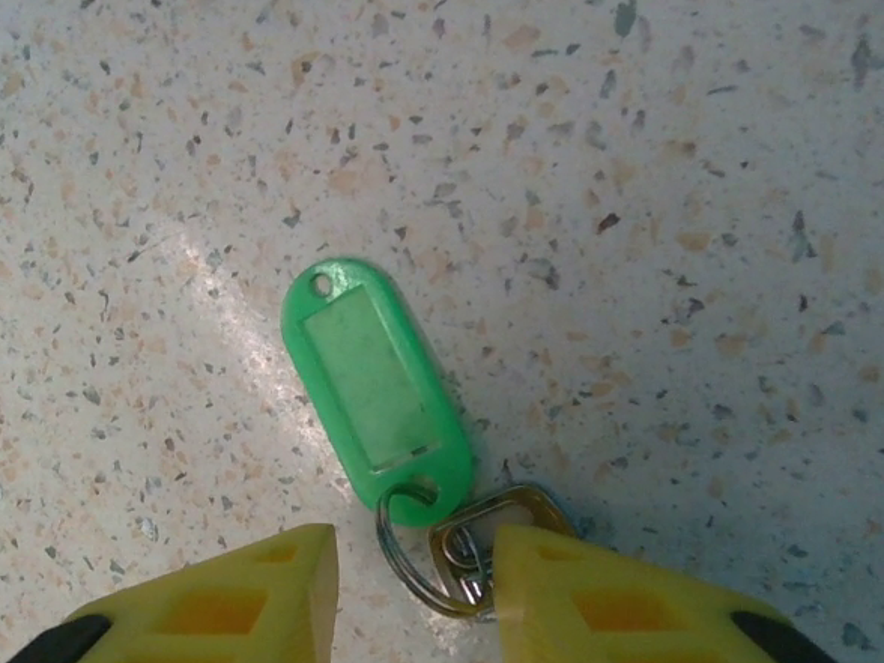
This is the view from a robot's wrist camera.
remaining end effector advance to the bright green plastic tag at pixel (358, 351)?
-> 0.022 m
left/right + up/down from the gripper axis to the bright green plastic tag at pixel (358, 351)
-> left 0.010 m, then up 0.024 m
